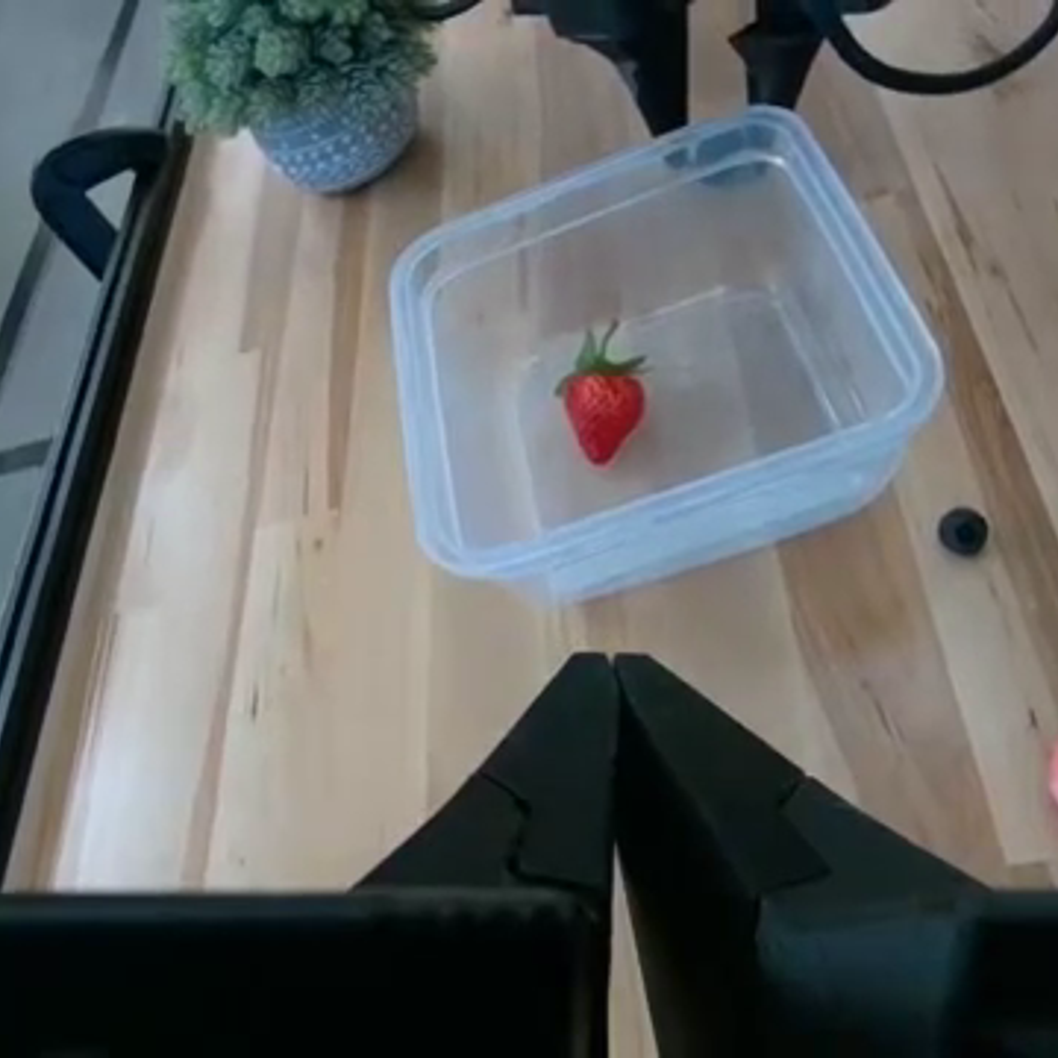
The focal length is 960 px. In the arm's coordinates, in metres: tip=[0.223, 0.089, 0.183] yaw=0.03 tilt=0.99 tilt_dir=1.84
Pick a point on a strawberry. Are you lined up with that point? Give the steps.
Strawberry: pixel (601, 392)
Spot straight below the gripper: (819, 981)
Offset right in the image ~ -0.044 m
Offset up in the image ~ 0.201 m
Image right, in the arm's axes = (cos(yaw), sin(yaw)) = (cos(0.03), sin(0.03)) = (1.000, 0.030)
Image up, in the arm's axes = (-sin(yaw), cos(yaw)) = (-0.030, 1.000)
Move = offset right * image right + offset up * image up = -0.044 * (1.000, 0.030) + 0.201 * (-0.030, 1.000) = (-0.050, 0.200) m
New position = tip + move = (0.223, 0.089) + (-0.050, 0.200) = (0.173, 0.289) m
Distance to move = sqrt((-0.050)**2 + 0.200**2) = 0.206 m
Lined up (within 0.02 m)? 0.206 >= 0.02, so no
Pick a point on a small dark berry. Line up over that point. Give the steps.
Small dark berry: pixel (959, 527)
Spot straight below the gripper: (819, 981)
Offset right in the image ~ 0.067 m
Offset up in the image ~ 0.131 m
Image right, in the arm's axes = (cos(yaw), sin(yaw)) = (cos(0.03), sin(0.03)) = (1.000, 0.030)
Image up, in the arm's axes = (-sin(yaw), cos(yaw)) = (-0.030, 1.000)
Move = offset right * image right + offset up * image up = 0.067 * (1.000, 0.030) + 0.131 * (-0.030, 1.000) = (0.063, 0.133) m
New position = tip + move = (0.223, 0.089) + (0.063, 0.133) = (0.286, 0.222) m
Distance to move = sqrt(0.063**2 + 0.133**2) = 0.147 m
Lined up to begin with (within 0.02 m)? 0.147 >= 0.02, so no
